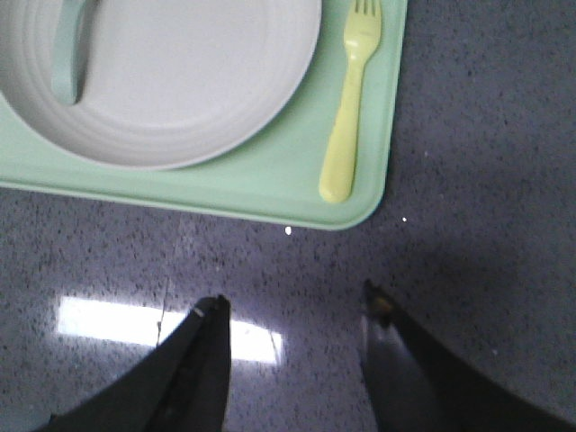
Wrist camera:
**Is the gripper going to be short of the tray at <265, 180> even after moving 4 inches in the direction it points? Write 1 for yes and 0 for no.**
1

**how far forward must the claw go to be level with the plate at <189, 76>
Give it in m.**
0.229

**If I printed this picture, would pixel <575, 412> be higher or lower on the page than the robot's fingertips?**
lower

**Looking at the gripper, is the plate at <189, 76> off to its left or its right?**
left

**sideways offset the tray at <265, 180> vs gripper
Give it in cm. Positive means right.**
-1.8

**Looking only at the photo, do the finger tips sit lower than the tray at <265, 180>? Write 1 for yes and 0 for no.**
1

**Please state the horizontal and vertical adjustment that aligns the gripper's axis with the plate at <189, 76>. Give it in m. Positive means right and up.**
-0.073, 0.046

